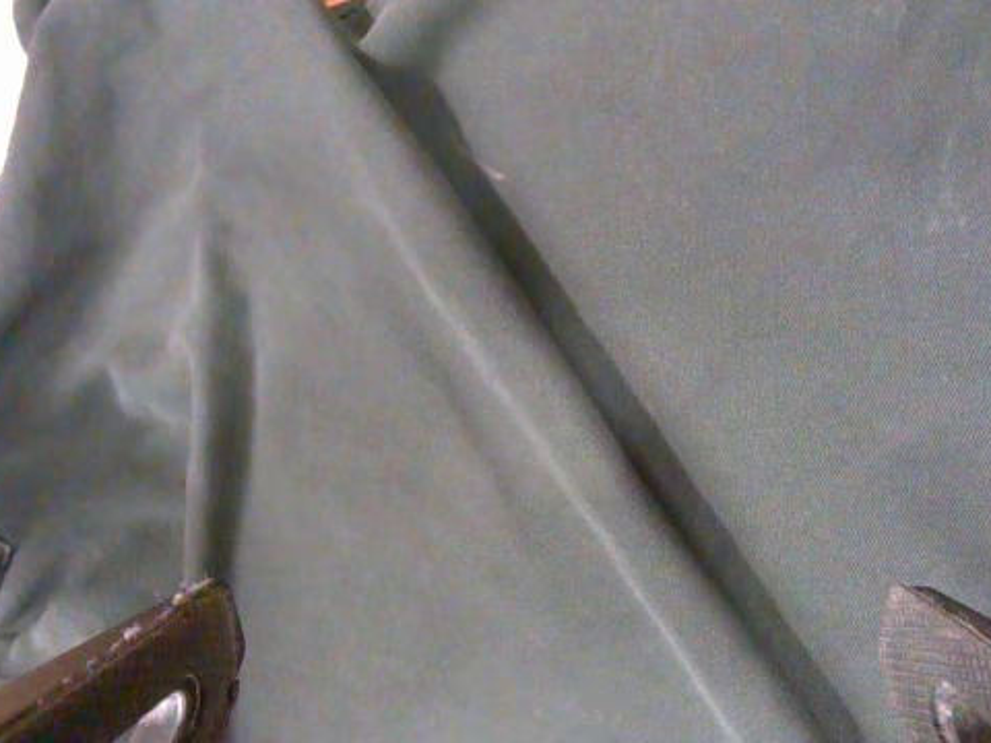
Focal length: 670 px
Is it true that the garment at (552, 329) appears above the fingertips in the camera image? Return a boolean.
True
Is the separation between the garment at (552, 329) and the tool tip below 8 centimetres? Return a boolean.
False
